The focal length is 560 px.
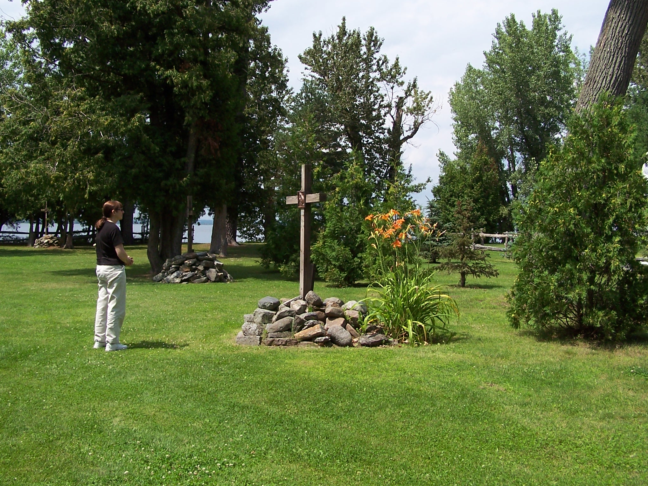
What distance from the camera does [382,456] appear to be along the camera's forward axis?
421 centimetres

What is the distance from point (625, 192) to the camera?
737 cm

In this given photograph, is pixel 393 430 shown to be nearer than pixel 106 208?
Yes

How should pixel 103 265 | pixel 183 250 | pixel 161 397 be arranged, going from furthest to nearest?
1. pixel 183 250
2. pixel 103 265
3. pixel 161 397

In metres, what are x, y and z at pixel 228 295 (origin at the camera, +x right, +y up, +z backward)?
(-2.31, -1.27, -13.59)

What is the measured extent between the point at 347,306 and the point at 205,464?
15.9 ft

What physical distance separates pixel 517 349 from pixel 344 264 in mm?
8681

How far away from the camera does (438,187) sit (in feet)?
102

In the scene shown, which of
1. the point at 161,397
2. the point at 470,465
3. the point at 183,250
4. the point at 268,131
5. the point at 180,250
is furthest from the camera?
the point at 183,250

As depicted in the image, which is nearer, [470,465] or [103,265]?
[470,465]

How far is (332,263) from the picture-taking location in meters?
16.0

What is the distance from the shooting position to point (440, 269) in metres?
14.3

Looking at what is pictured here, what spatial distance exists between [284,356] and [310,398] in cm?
172

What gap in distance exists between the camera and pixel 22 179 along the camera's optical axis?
57.3ft

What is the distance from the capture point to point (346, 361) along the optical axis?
22.5 feet

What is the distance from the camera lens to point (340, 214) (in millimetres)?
16106

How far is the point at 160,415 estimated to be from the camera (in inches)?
196

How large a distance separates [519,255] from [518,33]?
33.3m

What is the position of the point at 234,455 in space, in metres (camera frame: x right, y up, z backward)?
(-0.66, -1.57, -4.21)

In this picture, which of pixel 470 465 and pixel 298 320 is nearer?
pixel 470 465

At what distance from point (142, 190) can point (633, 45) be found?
1354 centimetres

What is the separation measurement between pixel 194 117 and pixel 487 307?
11.2m

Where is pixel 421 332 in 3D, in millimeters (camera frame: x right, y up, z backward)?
(1393, -1280, -8140)
